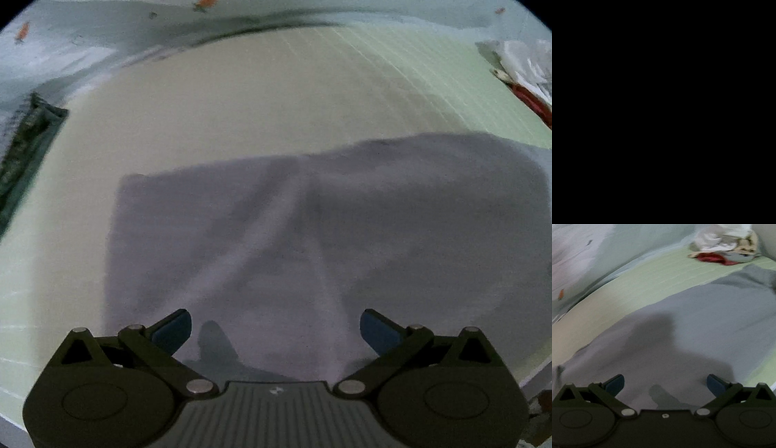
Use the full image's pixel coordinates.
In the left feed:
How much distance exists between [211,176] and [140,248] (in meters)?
0.093

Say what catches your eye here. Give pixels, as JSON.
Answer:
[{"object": "dark green cloth", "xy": [23, 156]}]

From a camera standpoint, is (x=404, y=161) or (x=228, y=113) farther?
(x=228, y=113)

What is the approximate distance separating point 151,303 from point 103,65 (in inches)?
23.34

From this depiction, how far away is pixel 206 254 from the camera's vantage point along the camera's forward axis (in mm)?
188

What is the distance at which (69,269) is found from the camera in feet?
0.687

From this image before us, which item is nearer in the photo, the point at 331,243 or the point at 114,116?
the point at 331,243

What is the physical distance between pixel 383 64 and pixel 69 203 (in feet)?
1.645

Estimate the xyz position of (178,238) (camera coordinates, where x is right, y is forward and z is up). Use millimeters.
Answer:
(-81, 198, 9)

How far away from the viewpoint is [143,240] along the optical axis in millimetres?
206

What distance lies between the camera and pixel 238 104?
0.914 feet

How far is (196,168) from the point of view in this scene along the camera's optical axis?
0.237 metres

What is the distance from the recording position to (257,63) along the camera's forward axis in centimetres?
32.5

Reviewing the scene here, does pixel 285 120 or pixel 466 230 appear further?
pixel 285 120

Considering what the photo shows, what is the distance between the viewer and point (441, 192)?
0.201 m

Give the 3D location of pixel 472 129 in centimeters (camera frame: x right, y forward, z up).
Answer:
(25.7, 24.0, 15.9)

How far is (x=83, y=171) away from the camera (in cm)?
26.8

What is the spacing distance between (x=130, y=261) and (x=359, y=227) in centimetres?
19.1
